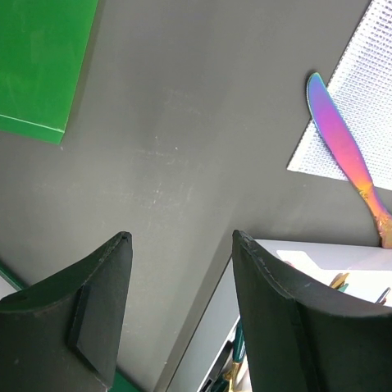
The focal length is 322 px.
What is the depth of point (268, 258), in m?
0.108
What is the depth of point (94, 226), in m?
0.205
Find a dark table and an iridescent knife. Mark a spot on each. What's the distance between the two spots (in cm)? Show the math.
Dark table: pixel (158, 147), depth ≈ 19.0 cm
Iridescent knife: pixel (344, 151), depth ≈ 23.3 cm
Difference across the image ≈ 13.4 cm
Depth difference = 23.3 - 19.0 = 4.3 cm
Distance = sqrt(difference across the image^2 + depth difference^2) = sqrt(13.4^2 + 4.3^2) = 14.1 cm
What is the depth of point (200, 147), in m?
0.199
